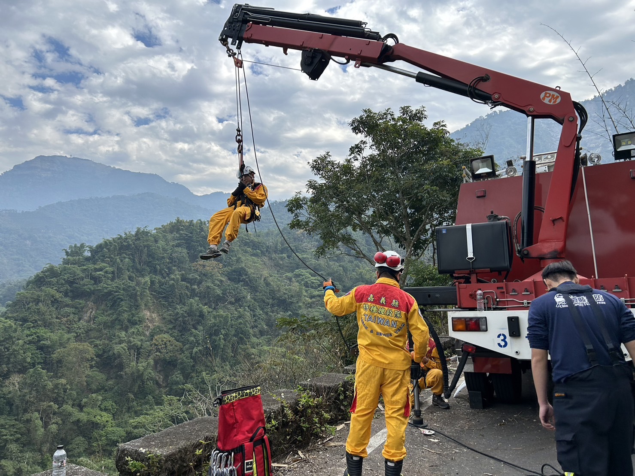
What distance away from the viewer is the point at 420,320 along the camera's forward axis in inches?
141

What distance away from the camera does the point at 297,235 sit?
6488cm

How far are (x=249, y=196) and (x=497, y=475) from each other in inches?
146

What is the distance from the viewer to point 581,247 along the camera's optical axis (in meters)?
4.88

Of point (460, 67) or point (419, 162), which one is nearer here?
point (460, 67)

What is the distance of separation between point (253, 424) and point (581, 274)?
3873 millimetres

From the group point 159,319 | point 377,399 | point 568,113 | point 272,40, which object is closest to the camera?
point 377,399

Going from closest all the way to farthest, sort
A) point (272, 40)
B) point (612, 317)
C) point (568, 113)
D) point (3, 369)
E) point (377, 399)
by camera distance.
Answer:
point (612, 317) → point (377, 399) → point (568, 113) → point (272, 40) → point (3, 369)

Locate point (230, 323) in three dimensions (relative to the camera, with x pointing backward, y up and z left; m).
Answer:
(-45.25, -8.78, 8.91)

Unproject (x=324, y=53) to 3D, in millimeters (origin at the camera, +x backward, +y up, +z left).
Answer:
(-5742, 2401, -89)

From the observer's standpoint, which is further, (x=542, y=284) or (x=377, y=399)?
(x=542, y=284)

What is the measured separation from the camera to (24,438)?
106ft

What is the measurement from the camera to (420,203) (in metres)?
13.5

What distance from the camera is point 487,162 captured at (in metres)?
5.83

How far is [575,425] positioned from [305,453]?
248cm

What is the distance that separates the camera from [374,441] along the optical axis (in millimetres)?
4285

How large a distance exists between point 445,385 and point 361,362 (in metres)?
1.70

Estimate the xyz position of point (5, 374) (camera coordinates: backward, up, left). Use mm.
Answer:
(-37969, -11752, 26782)

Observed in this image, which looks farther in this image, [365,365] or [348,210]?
[348,210]

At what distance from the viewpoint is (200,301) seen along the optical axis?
174 ft

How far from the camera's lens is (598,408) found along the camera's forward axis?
238 centimetres

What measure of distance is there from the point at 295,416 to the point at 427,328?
5.17ft

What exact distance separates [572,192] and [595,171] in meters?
0.47
